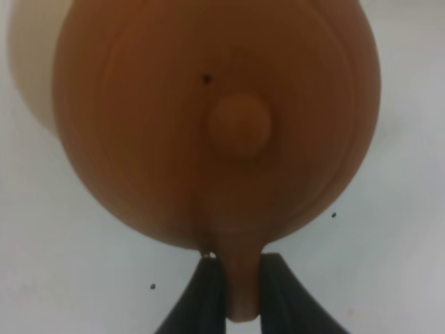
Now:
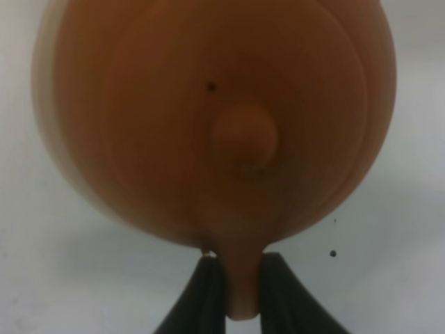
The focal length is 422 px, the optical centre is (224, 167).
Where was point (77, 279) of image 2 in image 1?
[33, 188]
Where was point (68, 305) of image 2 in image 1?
[26, 206]
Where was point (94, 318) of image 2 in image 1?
[45, 218]
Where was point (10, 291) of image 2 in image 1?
out of view
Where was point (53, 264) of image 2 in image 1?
[15, 176]
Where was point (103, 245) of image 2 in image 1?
[53, 164]
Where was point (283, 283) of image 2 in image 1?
on the gripper
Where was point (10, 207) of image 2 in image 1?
out of view
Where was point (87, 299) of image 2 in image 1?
[40, 203]
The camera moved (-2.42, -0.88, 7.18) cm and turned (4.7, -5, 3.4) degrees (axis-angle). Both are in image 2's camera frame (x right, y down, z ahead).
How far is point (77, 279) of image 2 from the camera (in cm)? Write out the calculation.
In image 1: (33, 188)
Lens distortion: small
Without the rotation = (33, 188) rotated by (-4.7, 5, -3.4) degrees = (77, 232)
Shift in y = 232 − 279 = -47 px
Pixels from centre = 232 − 167 = 65 px
Depth = (focal length × move down − pixels from centre × move ahead) / shift = (422 × (-0.88) − 65 × 7.18) / (-47) = (-371.36 − 466.7) / (-47) = -838.06 / (-47) = 17.8 cm
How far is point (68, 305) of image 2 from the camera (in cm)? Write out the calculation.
In image 1: (26, 206)
Lens distortion: small
Without the rotation = (26, 206) rotated by (-4.7, 5, -3.4) degrees = (71, 250)
Shift in y = 250 − 305 = -55 px
Pixels from centre = 250 − 167 = 83 px
Depth = (focal length × move down − pixels from centre × move ahead) / shift = (422 × (-0.88) − 83 × 7.18) / (-55) = (-371.36 − 595.94) / (-55) = -967.3 / (-55) = 17.6 cm
